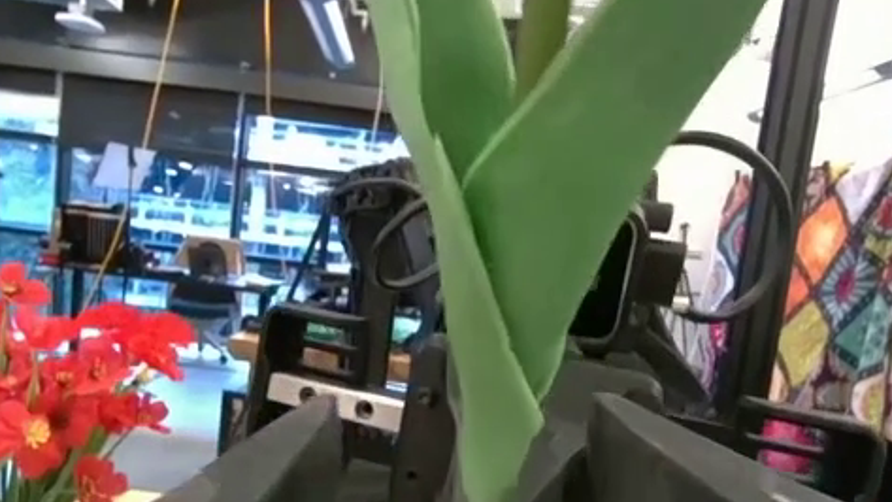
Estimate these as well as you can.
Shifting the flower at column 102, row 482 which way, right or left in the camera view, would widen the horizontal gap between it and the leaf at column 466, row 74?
left
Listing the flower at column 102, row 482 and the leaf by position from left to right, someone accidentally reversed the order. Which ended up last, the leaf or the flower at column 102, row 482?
the flower
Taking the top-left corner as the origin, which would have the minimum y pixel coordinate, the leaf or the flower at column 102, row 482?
the leaf
